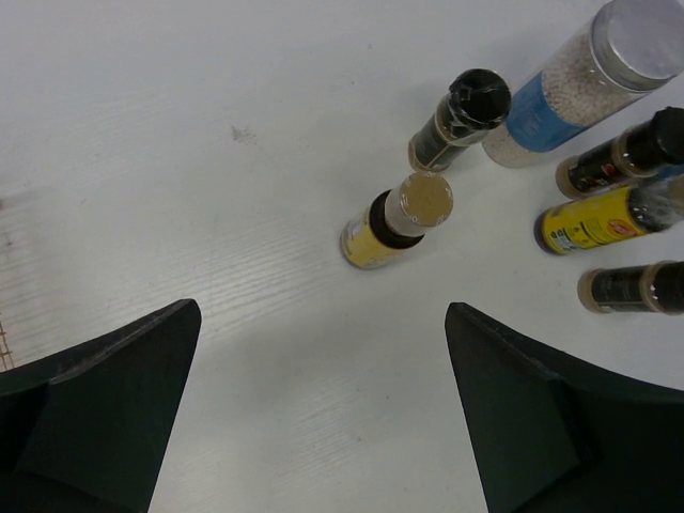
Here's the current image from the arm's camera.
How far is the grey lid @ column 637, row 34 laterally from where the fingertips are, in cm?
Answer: Best guess: 17.1 centimetres to the right.
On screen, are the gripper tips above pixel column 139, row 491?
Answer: Yes.
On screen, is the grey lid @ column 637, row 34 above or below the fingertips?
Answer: The grey lid @ column 637, row 34 appears above the fingertips in the picture.
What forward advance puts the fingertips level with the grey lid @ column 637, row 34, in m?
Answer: About 0.163 metres, forward only.
